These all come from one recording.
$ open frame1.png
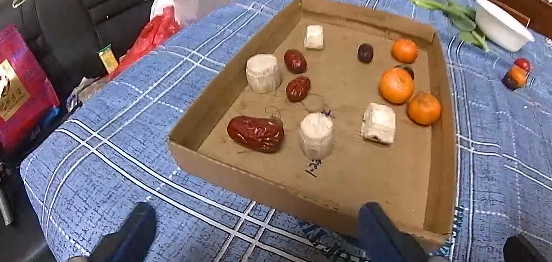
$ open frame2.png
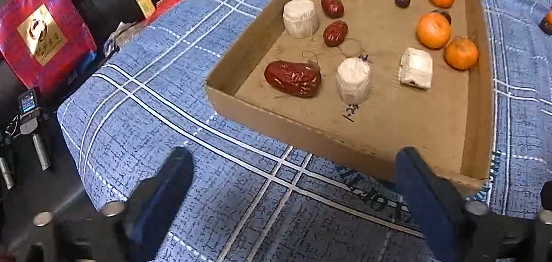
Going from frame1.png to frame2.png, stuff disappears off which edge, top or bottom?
top
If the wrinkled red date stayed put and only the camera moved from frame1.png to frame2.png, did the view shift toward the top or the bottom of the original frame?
the bottom
